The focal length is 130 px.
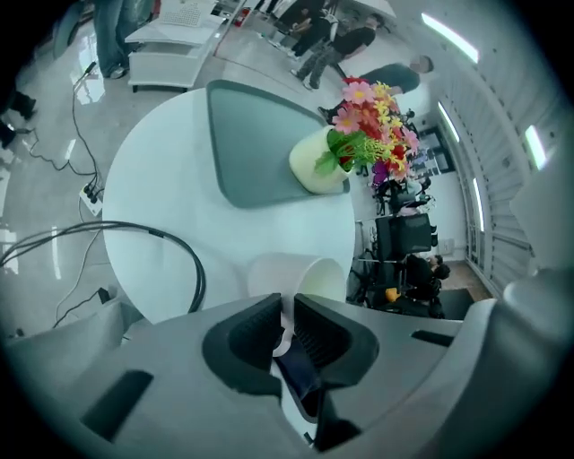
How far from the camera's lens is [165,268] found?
0.110 metres

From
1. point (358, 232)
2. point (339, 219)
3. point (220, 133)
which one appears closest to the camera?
point (220, 133)

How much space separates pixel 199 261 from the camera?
0.435ft

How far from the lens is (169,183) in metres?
0.120

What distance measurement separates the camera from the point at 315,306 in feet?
0.278

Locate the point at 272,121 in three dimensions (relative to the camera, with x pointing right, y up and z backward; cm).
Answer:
(-2.7, 20.4, -21.6)

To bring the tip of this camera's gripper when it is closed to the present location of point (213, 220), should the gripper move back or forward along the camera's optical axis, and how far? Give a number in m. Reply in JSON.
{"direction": "forward", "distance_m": 0.038}

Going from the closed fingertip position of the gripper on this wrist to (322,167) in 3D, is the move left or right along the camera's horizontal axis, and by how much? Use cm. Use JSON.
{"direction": "right", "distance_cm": 4.4}

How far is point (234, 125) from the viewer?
170 millimetres

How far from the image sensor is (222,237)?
0.502 feet

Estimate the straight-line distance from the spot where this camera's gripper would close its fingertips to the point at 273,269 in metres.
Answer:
0.034

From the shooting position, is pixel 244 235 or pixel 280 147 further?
pixel 280 147

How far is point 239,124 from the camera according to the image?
0.578 feet

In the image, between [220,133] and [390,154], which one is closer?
[390,154]

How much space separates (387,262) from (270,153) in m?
1.654

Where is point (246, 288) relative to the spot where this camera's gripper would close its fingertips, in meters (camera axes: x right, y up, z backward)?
(-0.060, -0.023, -0.052)

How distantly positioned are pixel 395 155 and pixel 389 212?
311.3 cm

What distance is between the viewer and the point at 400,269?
133.9 cm

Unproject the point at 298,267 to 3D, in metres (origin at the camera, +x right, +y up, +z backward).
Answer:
(0.011, -0.036, -0.124)

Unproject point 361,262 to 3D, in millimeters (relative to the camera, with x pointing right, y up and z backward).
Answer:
(1100, -486, -1805)

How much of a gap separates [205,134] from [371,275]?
85.92 inches

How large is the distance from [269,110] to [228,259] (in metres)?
0.279

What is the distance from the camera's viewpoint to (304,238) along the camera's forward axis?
0.235 m

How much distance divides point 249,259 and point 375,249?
2543 mm

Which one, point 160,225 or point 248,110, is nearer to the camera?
point 160,225

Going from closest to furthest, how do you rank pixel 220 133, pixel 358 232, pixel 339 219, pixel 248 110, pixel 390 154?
1. pixel 390 154
2. pixel 220 133
3. pixel 248 110
4. pixel 339 219
5. pixel 358 232

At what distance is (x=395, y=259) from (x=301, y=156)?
5.525 ft
